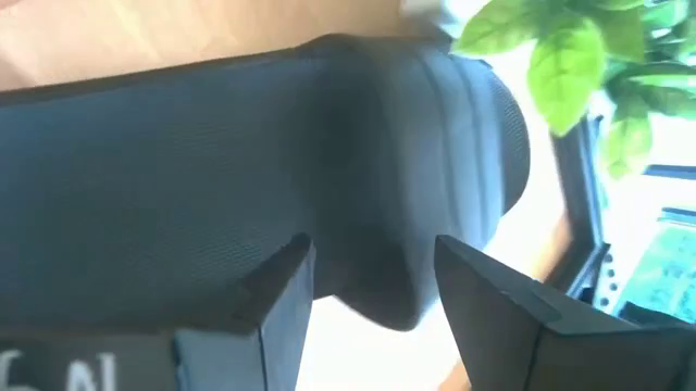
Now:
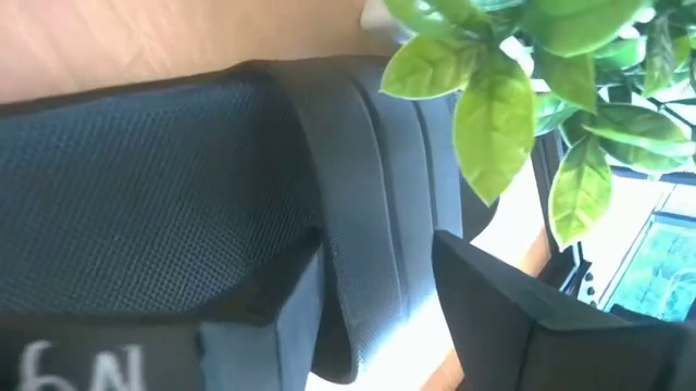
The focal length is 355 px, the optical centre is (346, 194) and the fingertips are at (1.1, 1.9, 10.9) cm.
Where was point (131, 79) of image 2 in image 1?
[208, 62]
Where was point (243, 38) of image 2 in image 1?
[299, 26]
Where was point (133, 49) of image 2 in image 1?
[209, 35]
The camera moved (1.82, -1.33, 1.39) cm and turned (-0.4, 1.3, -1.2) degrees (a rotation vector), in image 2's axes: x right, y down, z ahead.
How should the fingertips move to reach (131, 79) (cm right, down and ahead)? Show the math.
Match in image 1: (208, 62)
Lens distortion: small
Corrected for the turn = (208, 62) rotated by (0.4, -1.3, 1.2) degrees = (201, 55)
Disparity in x = 201 − 131 = 70 px
Pixels from centre = 201 − 346 = -145 px
Depth = (focal length × move right − pixels from centre × move ahead) / disparity = (355 × 1.82 − (-145) × 1.39) / 70 = (646.1 − (-201.55)) / 70 = 847.65 / 70 = 12.1 cm
Right of the camera = (x − centre x) × depth / focal length = (131 − 346) × 12.1 / 355 = -7.3 cm
Down from the camera = (y − centre y) × depth / focal length = (79 − 194) × 12.1 / 355 = -3.9 cm
Offset = (right, down, depth) − fingertips = (-7.3, -3.9, 12.1) − (1.1, 1.9, 10.9) = (-8.4, -5.8, 1.2) cm
Between the fingers? no
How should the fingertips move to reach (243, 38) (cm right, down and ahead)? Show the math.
Match in image 1: (299, 26)
Lens distortion: small
Corrected for the turn = (299, 26) rotated by (0.4, -1.3, 1.2) degrees = (294, 21)
Disparity in x = 294 − 243 = 51 px
Pixels from centre = 294 − 346 = -52 px
Depth = (focal length × move right − pixels from centre × move ahead) / disparity = (355 × 1.82 − (-52) × 1.39) / 51 = (646.1 − (-72.28)) / 51 = 718.38 / 51 = 14.1 cm
Right of the camera = (x − centre x) × depth / focal length = (243 − 346) × 14.1 / 355 = -4.1 cm
Down from the camera = (y − centre y) × depth / focal length = (38 − 194) × 14.1 / 355 = -6.2 cm
Offset = (right, down, depth) − fingertips = (-4.1, -6.2, 14.1) − (1.1, 1.9, 10.9) = (-5.2, -8.1, 3.2) cm
Between the fingers? no
